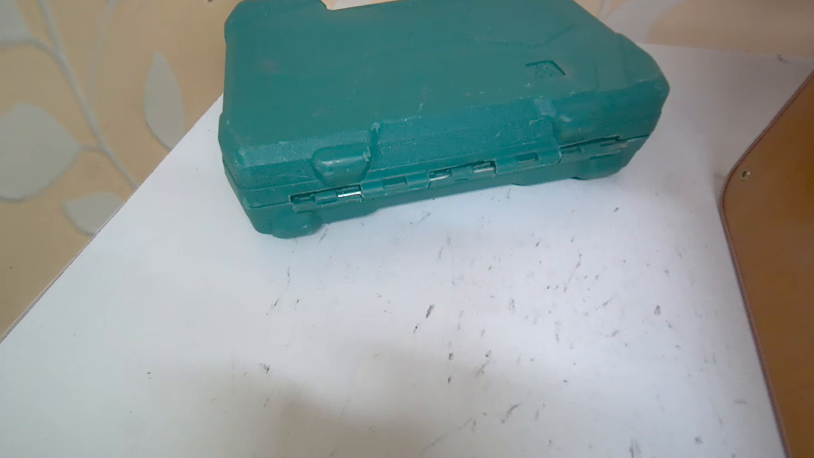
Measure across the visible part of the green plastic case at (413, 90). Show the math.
True size ≈ 23.7 cm
Edges: (218, 129), (638, 46)
Size in the image = √((638 − 218)² + (129 − 46)²) = 428 px
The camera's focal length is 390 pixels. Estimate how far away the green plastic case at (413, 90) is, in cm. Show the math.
Depth = focal length × true size ÷ size in the image = 390 × 23.7 ÷ 428 = 21.6 cm
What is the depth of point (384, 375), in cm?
17.2
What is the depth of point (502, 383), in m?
0.168
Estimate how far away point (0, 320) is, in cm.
23.3
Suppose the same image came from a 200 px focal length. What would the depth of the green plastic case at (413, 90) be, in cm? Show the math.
Depth = focal length × true size ÷ size in the image = 200 × 23.7 ÷ 428 = 11.1 cm
